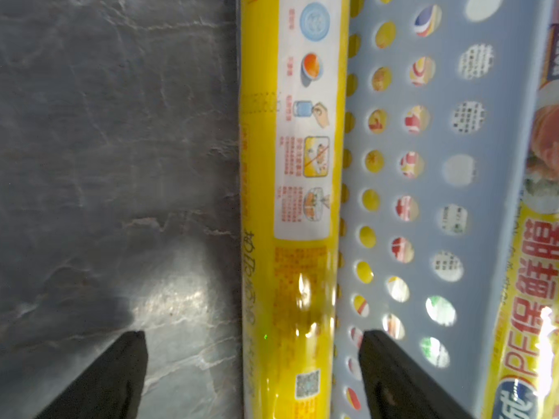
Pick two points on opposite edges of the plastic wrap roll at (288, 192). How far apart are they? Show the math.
Physical size ≈ 3.5 cm
Edges: (241, 192), (340, 193)
Size in the image = sqrt((340 - 241)^2 + (193 - 192)^2) = 99 px
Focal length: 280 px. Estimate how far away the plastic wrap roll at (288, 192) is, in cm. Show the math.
Distance from the camera = focal length * physical size / size in the image = 280 * 3.5 / 99 = 9.9 cm
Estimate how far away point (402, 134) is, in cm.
9.8
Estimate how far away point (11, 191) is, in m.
0.081
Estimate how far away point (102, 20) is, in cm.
8.7
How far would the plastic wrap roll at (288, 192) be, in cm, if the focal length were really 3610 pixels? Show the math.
Distance from the camera = focal length * physical size / size in the image = 3610 * 3.5 / 99 = 127.6 cm
